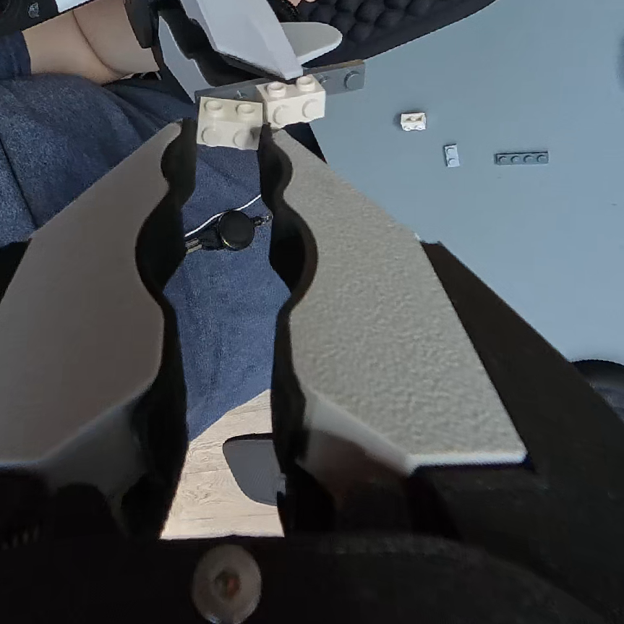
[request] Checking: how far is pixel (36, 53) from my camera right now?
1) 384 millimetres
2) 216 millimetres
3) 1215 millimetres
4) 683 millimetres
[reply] 1) 384 millimetres
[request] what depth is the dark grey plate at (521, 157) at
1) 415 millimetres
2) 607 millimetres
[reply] 1) 415 millimetres
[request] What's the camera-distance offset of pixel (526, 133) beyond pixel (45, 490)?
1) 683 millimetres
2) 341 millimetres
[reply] 2) 341 millimetres
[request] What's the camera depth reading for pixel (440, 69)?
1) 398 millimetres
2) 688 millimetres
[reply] 1) 398 millimetres
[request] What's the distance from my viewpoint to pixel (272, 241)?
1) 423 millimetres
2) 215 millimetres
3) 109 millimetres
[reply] 3) 109 millimetres
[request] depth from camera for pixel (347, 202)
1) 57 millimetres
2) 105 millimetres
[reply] 2) 105 millimetres
